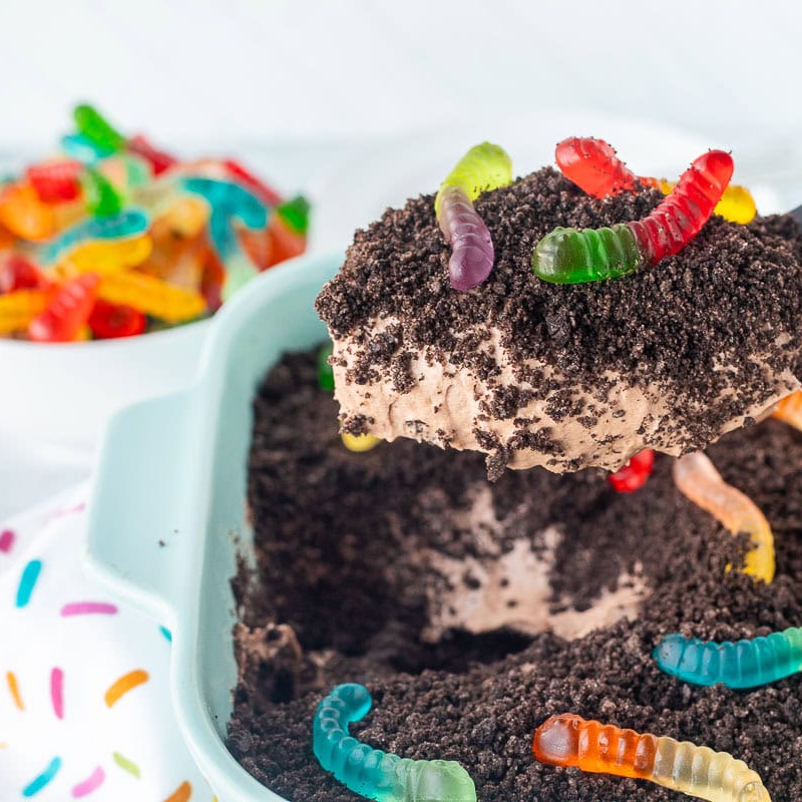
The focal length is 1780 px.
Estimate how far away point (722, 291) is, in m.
0.37
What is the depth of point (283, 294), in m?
0.47
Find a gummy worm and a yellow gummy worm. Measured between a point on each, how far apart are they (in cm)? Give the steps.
Gummy worm: pixel (775, 652), depth ≈ 38.9 cm
Yellow gummy worm: pixel (728, 510), depth ≈ 42.3 cm
Gap across the image ≈ 3.0 cm
Depth gap = 42.3 − 38.9 = 3.4 cm
Total distance = √(gap across the image² + depth gap²) = √(3.0² + 3.4²) = 4.5 cm
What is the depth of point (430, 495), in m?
0.47
